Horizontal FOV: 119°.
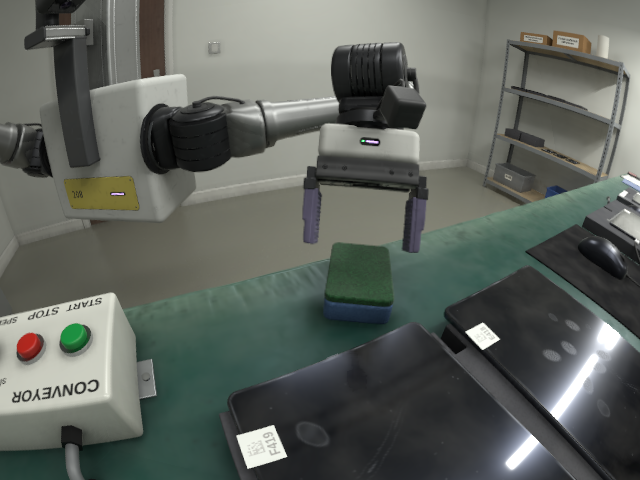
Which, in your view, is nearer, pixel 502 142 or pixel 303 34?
pixel 303 34

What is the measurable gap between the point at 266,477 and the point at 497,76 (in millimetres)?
3926

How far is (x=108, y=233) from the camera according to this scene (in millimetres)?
1887

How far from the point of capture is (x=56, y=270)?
1.48 meters

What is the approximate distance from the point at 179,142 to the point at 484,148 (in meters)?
3.73

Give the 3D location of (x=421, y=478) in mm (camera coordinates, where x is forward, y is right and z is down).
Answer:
(131, 58, 135)

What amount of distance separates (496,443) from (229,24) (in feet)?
8.00

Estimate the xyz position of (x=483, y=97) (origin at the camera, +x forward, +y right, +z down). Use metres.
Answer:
(3.061, 1.964, -1.712)

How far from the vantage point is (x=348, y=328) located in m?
0.28

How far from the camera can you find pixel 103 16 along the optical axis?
13.79 inches

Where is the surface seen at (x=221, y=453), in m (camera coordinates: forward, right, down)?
(0.170, -0.068, 0.148)

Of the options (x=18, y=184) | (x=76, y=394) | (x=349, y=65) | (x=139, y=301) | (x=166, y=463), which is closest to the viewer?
(x=76, y=394)

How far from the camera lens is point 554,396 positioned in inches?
6.50

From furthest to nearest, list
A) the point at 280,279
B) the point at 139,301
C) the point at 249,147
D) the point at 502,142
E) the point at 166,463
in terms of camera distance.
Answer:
the point at 502,142, the point at 139,301, the point at 249,147, the point at 280,279, the point at 166,463

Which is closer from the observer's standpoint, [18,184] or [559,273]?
[559,273]

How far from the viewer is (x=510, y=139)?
98.85 inches

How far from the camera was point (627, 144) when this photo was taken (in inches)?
66.01

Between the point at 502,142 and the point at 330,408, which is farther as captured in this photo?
the point at 502,142

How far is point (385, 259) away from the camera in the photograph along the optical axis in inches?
12.78

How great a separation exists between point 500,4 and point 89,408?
4.18 meters

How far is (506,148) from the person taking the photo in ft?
9.80

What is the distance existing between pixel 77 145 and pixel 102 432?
493mm

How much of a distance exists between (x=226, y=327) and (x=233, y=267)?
141.5 centimetres
